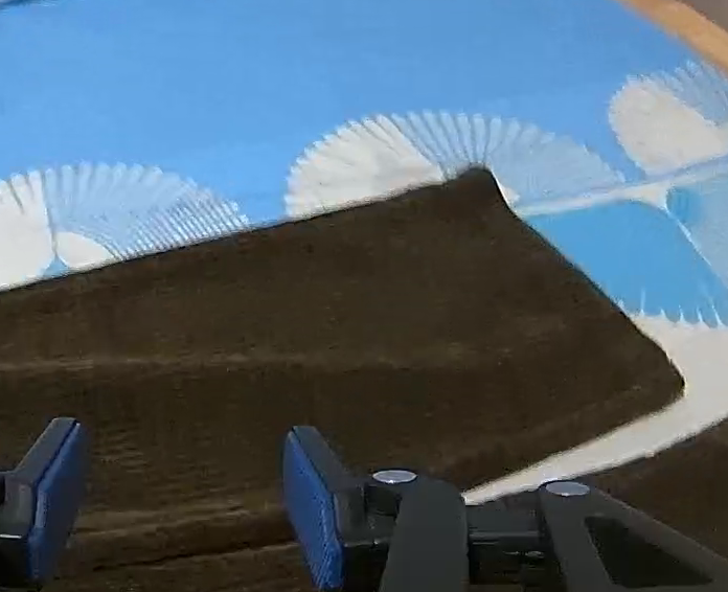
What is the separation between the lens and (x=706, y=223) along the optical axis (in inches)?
21.87

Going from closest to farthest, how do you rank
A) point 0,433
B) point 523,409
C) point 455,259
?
point 0,433
point 523,409
point 455,259

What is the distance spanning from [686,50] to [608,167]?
0.250 metres

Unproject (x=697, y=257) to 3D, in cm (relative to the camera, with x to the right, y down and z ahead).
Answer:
(24.1, -2.4, 52.6)

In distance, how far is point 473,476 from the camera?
1.256ft

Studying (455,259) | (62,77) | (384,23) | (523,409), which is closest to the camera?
(523,409)

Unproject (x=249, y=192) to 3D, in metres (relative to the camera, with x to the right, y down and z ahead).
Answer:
(-0.083, -0.076, 0.566)

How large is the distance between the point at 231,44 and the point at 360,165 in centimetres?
27.0

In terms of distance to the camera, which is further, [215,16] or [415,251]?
[215,16]

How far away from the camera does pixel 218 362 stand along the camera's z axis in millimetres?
413

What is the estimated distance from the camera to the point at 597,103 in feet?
2.258

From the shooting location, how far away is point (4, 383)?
0.381m

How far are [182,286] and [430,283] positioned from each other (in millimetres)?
154

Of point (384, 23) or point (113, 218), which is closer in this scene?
point (113, 218)

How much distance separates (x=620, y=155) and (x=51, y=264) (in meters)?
0.456

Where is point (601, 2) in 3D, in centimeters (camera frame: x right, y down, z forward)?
(29.3, -33.4, 84.9)

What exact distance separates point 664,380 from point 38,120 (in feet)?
1.816

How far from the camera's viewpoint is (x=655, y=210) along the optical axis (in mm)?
567

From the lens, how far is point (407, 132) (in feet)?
2.104

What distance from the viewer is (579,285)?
19.49 inches

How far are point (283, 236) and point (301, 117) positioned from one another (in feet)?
0.601

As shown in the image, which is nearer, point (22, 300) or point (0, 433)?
point (0, 433)

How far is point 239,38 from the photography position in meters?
0.786
